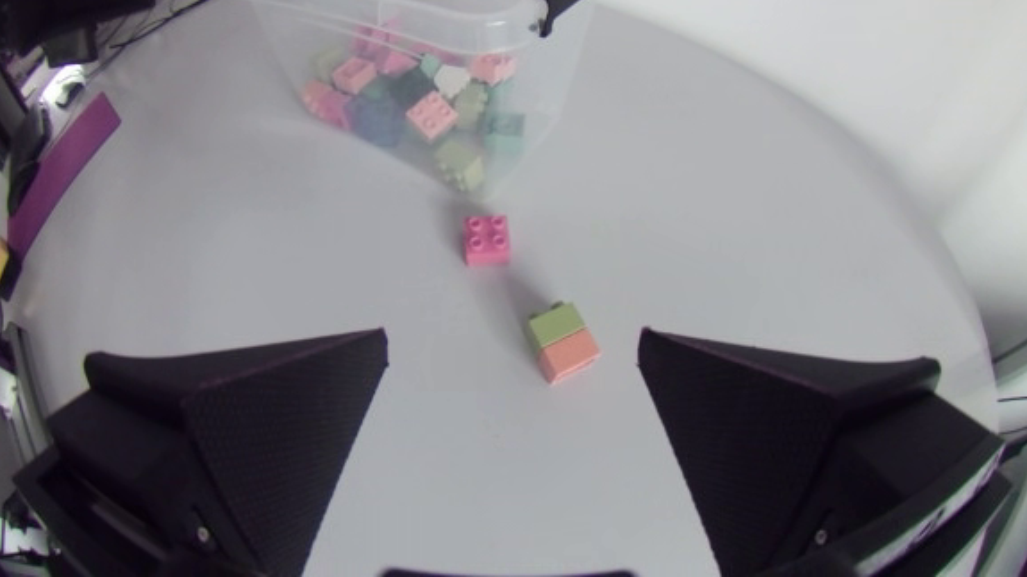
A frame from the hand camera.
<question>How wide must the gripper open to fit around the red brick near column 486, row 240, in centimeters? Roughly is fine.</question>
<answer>Around 3 cm.</answer>
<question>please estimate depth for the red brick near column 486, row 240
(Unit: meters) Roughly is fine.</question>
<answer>Around 0.29 m.</answer>
